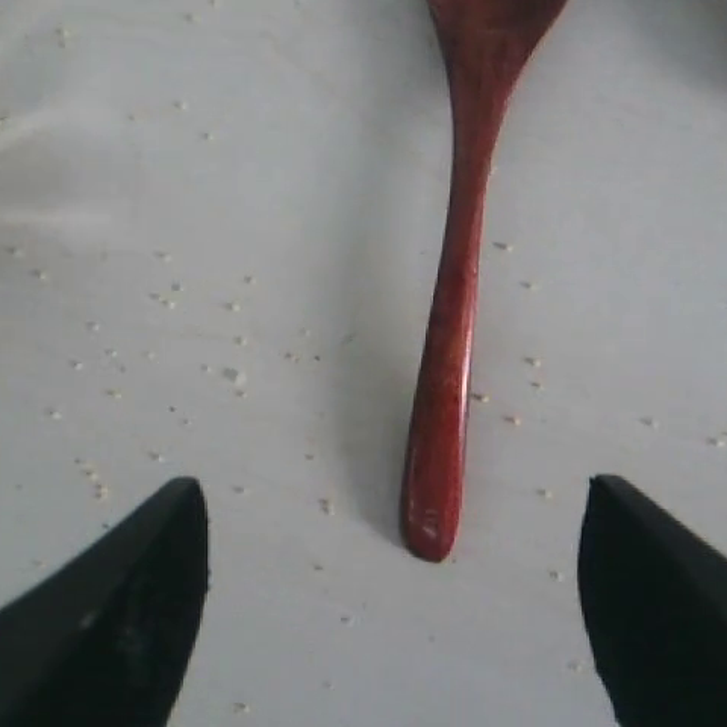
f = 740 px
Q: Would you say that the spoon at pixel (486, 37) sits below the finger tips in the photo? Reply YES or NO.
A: NO.
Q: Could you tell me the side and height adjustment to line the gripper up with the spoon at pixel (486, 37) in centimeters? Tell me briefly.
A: It needs 2.2 cm to the right and 7.5 cm up.
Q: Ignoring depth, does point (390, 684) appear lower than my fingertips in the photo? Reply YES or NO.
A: YES.
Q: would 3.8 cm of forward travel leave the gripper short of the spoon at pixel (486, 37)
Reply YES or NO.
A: YES
